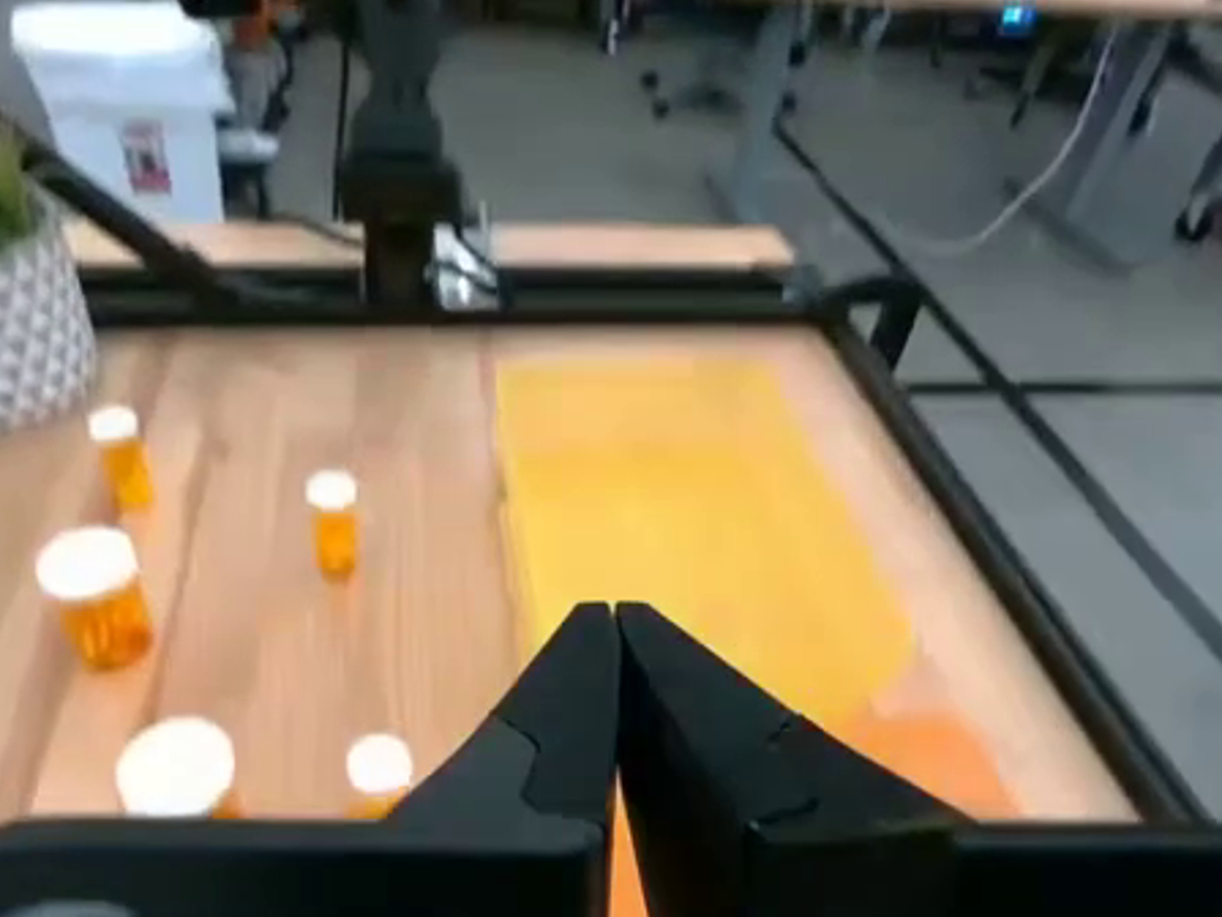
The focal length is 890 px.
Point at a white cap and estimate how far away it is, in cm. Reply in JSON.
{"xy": [175, 762], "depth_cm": 35.5}
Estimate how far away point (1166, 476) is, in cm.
201.0
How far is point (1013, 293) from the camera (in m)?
2.60
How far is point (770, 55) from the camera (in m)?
2.80
